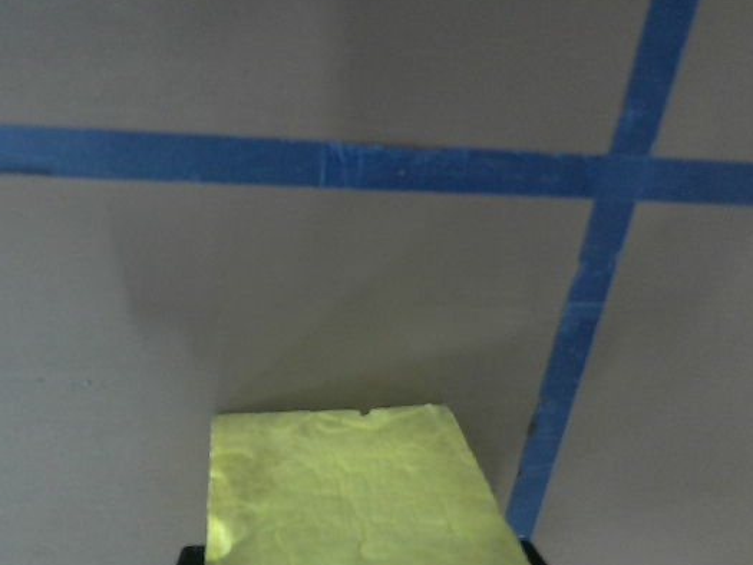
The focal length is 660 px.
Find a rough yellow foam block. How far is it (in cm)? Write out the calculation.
Pixel: (363, 555)
Edges: (208, 542), (515, 542)
Size in the image = 515 - 208 = 307 px
True size ≈ 5.8 cm
Distance = focal length × true size / size in the image = 660 × 5.8 / 307 = 12.5 cm
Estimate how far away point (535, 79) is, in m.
0.134
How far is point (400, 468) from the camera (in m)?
0.144
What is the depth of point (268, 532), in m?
0.127
